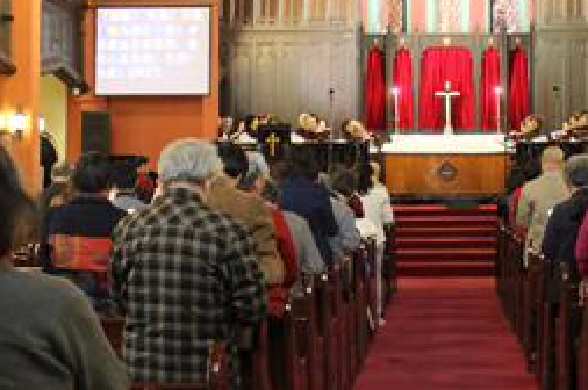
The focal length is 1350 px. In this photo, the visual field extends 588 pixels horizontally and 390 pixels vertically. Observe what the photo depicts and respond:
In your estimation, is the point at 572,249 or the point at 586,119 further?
the point at 586,119

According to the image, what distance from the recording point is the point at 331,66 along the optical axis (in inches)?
834

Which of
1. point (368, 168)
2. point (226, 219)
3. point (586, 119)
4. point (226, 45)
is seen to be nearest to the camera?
point (226, 219)

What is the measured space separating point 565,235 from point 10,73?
9.79m

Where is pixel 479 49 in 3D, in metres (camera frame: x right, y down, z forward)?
(2.96, -2.32, 21.28)

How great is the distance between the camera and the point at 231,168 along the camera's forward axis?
20.2ft

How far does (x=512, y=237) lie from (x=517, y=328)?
85cm

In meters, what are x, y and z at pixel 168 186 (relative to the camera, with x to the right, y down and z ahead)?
(-0.38, -0.03, 4.15)

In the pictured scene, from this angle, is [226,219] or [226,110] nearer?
[226,219]

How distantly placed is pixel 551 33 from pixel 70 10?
24.8 feet

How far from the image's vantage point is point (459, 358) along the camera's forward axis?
9.80 meters

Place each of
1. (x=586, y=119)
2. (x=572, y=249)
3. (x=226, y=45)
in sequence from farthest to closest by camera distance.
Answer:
1. (x=226, y=45)
2. (x=586, y=119)
3. (x=572, y=249)

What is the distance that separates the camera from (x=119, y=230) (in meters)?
4.26

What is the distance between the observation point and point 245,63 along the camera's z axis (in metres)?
21.4

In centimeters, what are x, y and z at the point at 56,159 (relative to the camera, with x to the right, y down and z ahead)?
(-321, -50, 1878)

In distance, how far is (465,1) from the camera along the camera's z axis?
72.4ft

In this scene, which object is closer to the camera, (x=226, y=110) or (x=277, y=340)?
(x=277, y=340)

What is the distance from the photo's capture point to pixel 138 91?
1813 centimetres

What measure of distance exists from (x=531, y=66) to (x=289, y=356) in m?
16.3

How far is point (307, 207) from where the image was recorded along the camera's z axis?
25.3 feet

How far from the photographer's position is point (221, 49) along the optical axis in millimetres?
21325

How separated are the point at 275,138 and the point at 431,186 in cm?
225

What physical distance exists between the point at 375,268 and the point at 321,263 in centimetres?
368
